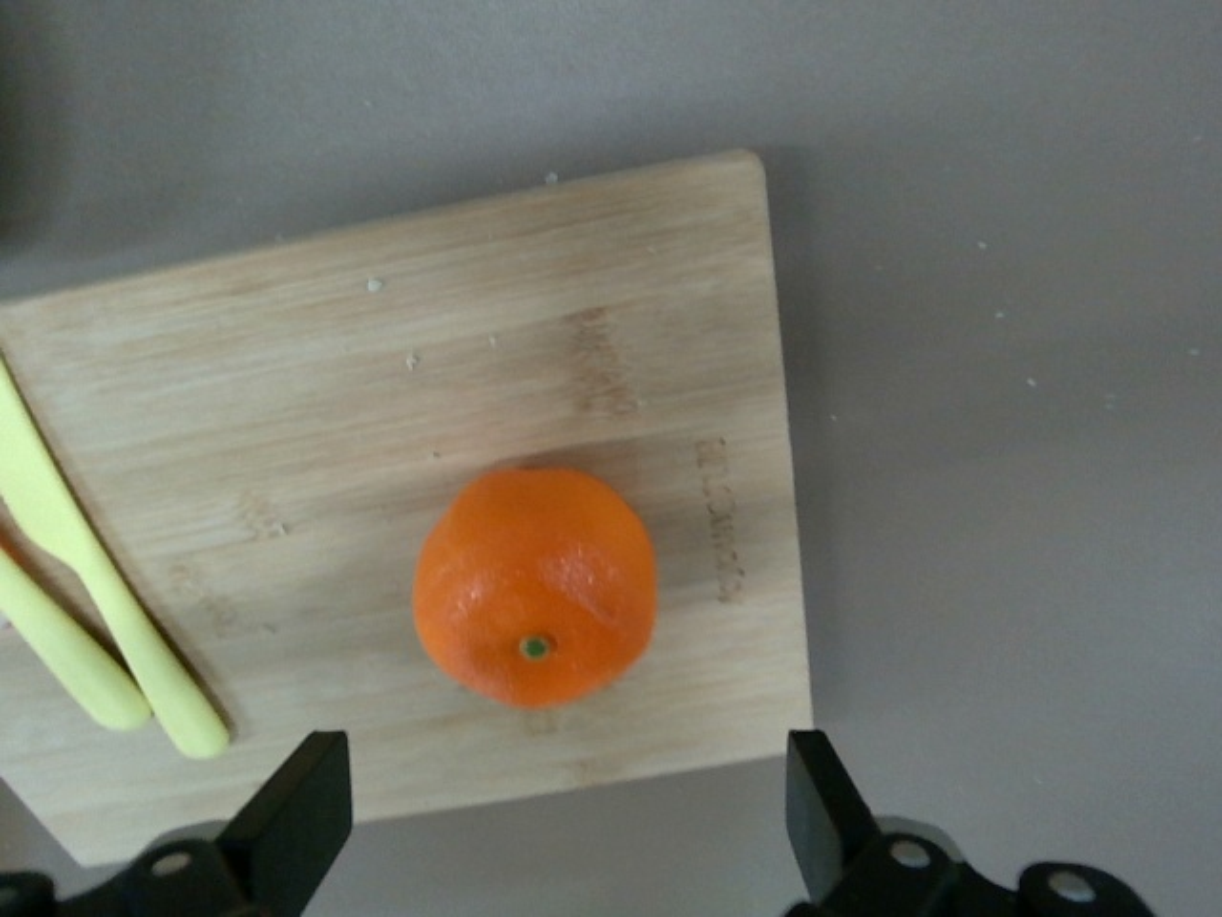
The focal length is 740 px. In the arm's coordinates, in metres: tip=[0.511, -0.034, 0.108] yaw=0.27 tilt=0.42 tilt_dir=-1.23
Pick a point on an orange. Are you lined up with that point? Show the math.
Orange: pixel (537, 572)
Where the gripper would land: (573, 614)
Offset right in the picture ≈ -0.009 m
Offset up in the picture ≈ 0.012 m
Picture right, in the arm's axes = (cos(yaw), sin(yaw)) = (cos(0.27), sin(0.27)) = (0.964, 0.267)
Picture up, in the arm's axes = (-sin(yaw), cos(yaw)) = (-0.267, 0.964)
Move = offset right × picture right + offset up × picture up = -0.009 × (0.964, 0.267) + 0.012 × (-0.267, 0.964) = (-0.012, 0.009) m
Goal = tip + move = (0.511, -0.034) + (-0.012, 0.009) = (0.499, -0.025) m
Length of the move = √((-0.012)² + 0.009²) = 0.015 m
Lined up (within 0.02 m)? 0.015 < 0.02, so yes
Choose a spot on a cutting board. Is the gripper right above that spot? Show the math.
Cutting board: pixel (264, 419)
Where the gripper would land: (573, 614)
Offset right in the picture ≈ -0.096 m
Offset up in the picture ≈ 0.036 m
Picture right, in the arm's axes = (cos(yaw), sin(yaw)) = (cos(0.27), sin(0.27)) = (0.964, 0.267)
Picture up, in the arm's axes = (-sin(yaw), cos(yaw)) = (-0.267, 0.964)
Move = offset right × picture right + offset up × picture up = -0.096 × (0.964, 0.267) + 0.036 × (-0.267, 0.964) = (-0.102, 0.009) m
Goal = tip + move = (0.511, -0.034) + (-0.102, 0.009) = (0.409, -0.025) m
Length of the move = √((-0.102)² + 0.009²) = 0.102 m
Lined up (within 0.02 m)? 0.102 ≥ 0.02, so no
